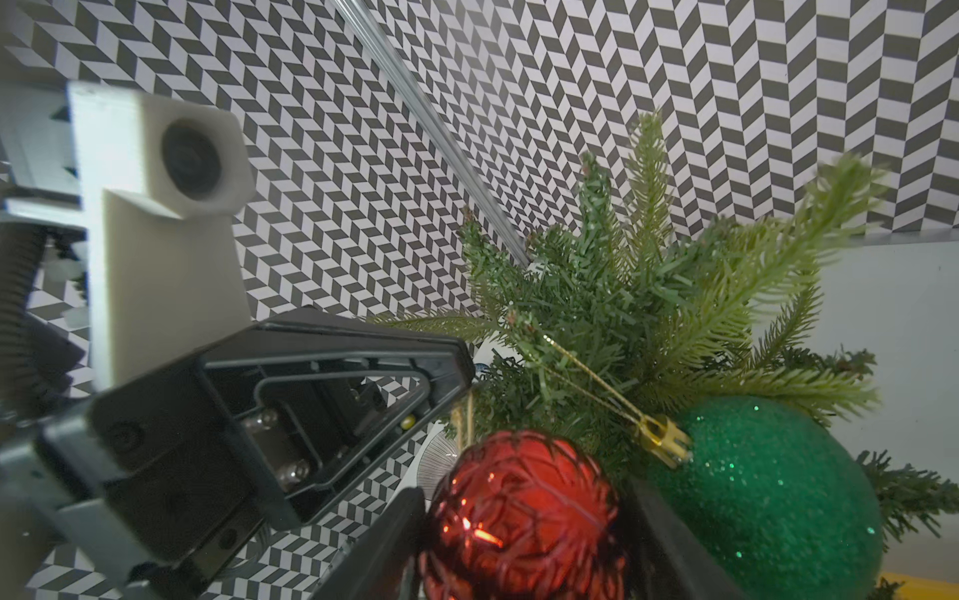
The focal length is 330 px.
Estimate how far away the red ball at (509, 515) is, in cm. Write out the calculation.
True span ~ 4.3 cm
Opposite edges: (427, 515), (619, 515)
Span in the image = 619 - 427 = 192 px
Depth = focal length * true span / span in the image = 330 * 4.3 / 192 = 7.4 cm
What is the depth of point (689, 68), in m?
0.40
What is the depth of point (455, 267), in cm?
81.7
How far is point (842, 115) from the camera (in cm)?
35.7
